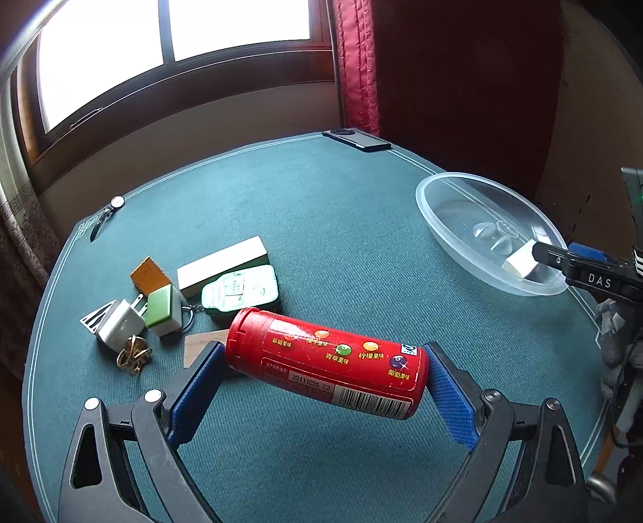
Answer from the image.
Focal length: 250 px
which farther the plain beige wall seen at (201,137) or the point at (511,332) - the plain beige wall seen at (201,137)
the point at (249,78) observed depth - 51 cm
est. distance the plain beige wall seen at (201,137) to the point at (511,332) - 77 cm
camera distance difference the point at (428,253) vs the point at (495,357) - 8 cm
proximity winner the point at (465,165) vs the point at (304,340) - the point at (304,340)
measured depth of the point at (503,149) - 77 cm
